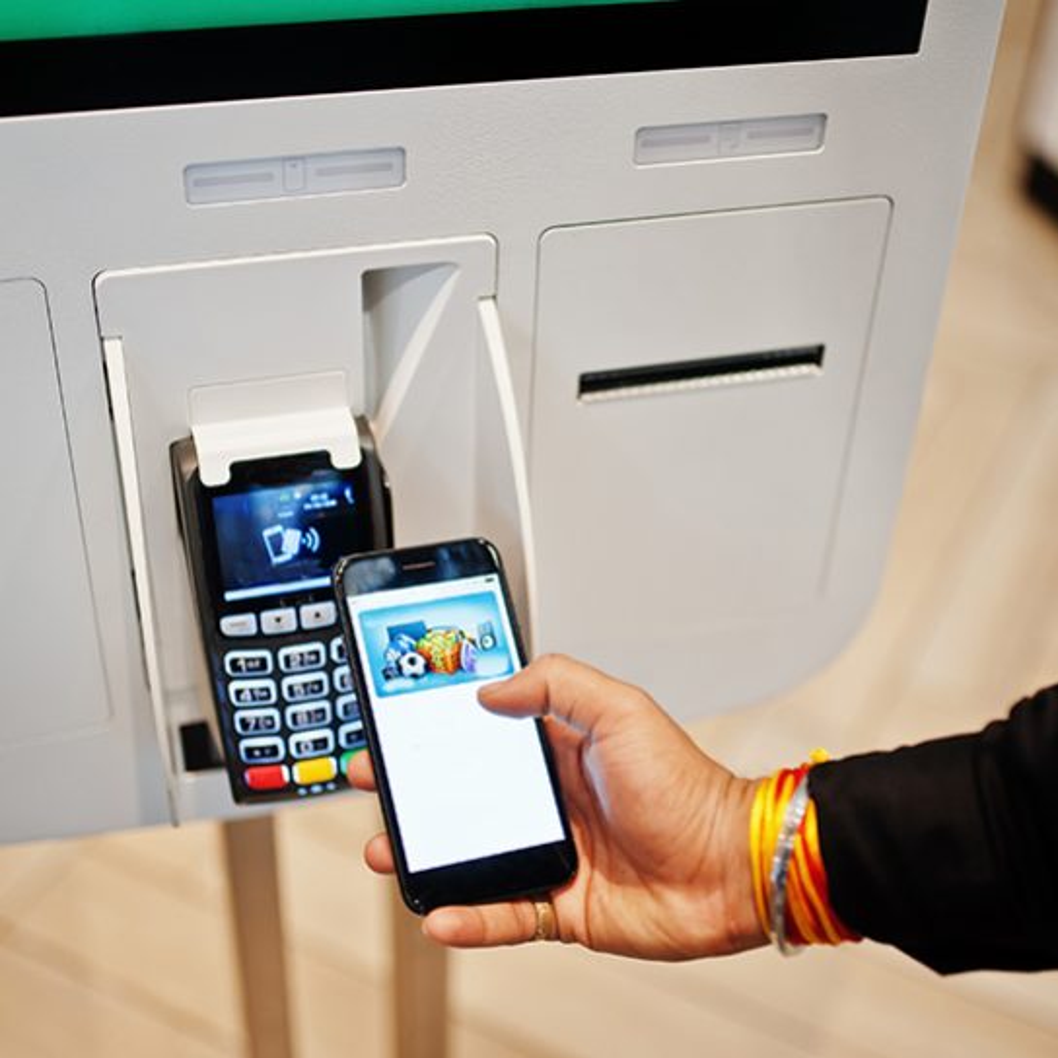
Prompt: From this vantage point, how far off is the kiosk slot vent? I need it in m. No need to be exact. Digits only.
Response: 1.00

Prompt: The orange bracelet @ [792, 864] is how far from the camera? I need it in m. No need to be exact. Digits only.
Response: 1.01

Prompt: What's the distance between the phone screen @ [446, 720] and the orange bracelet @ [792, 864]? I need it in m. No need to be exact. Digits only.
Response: 0.15

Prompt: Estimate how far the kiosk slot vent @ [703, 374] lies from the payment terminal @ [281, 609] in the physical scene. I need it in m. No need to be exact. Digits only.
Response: 0.19

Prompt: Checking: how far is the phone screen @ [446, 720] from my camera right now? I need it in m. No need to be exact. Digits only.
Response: 0.97

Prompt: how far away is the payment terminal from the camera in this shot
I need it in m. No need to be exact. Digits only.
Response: 0.95

